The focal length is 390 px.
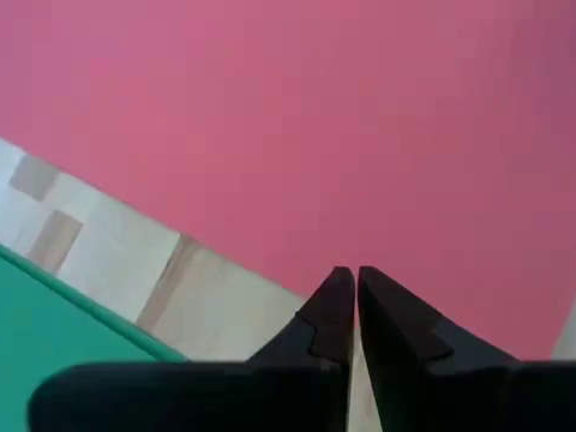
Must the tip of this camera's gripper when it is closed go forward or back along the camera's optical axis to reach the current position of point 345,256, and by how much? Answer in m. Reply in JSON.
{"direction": "forward", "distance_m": 0.051}

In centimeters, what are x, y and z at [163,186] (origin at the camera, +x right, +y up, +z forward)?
(-5.4, 1.3, 17.8)

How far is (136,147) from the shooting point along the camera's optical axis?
0.601 ft

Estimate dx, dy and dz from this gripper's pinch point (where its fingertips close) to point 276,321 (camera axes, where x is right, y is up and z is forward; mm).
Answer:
(-25, -23, 52)

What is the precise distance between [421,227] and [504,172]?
4.1 centimetres

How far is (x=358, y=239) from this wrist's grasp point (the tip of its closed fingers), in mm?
53

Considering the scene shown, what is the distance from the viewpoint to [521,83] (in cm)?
15.7

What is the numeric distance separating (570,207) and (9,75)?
263 millimetres

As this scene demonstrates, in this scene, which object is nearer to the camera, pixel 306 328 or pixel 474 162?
pixel 306 328

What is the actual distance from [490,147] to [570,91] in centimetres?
4.2

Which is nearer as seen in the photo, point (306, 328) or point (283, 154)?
point (306, 328)

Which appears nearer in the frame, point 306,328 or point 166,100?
point 306,328

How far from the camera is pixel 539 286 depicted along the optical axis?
0.143 m

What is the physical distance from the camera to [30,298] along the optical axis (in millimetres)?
178

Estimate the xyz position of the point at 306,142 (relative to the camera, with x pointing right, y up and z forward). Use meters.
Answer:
(0.008, 0.032, 0.170)

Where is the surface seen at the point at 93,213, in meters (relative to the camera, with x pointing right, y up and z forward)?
(-0.087, 0.001, 0.182)

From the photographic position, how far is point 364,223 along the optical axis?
0.160 m

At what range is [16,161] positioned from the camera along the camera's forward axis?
0.193 metres

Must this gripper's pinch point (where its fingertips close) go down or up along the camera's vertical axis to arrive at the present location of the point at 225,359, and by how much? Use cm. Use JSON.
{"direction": "down", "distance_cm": 3.9}

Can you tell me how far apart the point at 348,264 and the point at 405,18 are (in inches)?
4.45

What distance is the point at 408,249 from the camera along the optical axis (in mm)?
155

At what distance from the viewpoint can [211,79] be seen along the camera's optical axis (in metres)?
0.182

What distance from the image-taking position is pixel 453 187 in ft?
0.510

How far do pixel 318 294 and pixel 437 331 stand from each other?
2.7cm

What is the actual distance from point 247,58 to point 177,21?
0.041 meters
